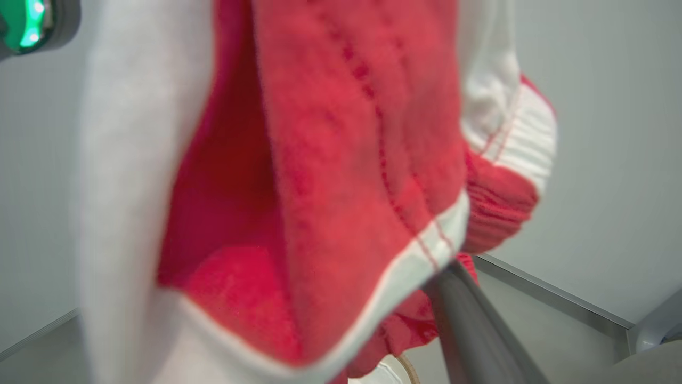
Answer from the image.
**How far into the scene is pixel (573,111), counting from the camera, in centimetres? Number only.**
44.5

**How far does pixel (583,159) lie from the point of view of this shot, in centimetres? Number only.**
46.4

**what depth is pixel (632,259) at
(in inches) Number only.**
18.8

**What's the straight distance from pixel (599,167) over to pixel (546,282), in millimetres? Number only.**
297

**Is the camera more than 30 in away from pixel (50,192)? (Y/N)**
N

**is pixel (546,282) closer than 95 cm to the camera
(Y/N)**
Y

